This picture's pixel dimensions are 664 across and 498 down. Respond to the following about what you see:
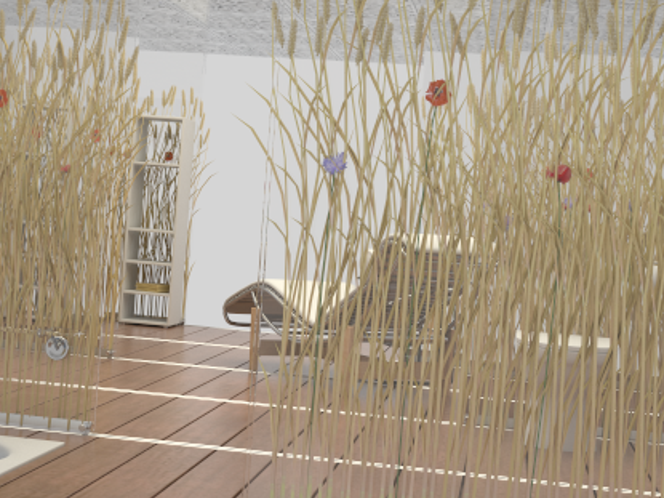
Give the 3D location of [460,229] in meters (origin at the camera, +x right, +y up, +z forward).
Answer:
(0.33, 0.05, 3.75)

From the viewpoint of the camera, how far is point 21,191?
17.0 feet

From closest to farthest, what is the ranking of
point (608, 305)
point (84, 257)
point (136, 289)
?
point (608, 305) → point (84, 257) → point (136, 289)

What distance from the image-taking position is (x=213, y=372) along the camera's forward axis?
7.49 meters

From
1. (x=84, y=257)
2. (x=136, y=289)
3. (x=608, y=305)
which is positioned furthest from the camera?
(x=136, y=289)

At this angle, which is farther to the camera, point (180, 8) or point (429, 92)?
point (180, 8)

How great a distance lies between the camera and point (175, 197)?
1023cm

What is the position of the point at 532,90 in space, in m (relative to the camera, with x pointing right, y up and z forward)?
(0.52, 0.41, 3.72)

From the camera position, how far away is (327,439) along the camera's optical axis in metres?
3.80

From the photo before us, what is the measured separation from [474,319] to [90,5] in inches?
85.4

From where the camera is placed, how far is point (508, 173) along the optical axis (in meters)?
3.73

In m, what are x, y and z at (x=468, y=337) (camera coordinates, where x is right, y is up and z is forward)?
(0.35, -0.23, 3.75)

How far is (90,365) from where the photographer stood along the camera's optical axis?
5.17 meters

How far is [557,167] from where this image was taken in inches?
146

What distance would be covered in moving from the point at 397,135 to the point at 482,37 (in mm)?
339

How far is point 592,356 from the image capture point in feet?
12.2

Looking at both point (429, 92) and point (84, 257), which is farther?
point (84, 257)

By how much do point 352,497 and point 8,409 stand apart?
1881 mm

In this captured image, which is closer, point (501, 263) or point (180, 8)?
point (501, 263)

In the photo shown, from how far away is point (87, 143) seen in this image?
5158mm

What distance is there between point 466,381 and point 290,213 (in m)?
0.64

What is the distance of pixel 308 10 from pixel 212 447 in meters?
1.97

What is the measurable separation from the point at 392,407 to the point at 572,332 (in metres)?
0.50
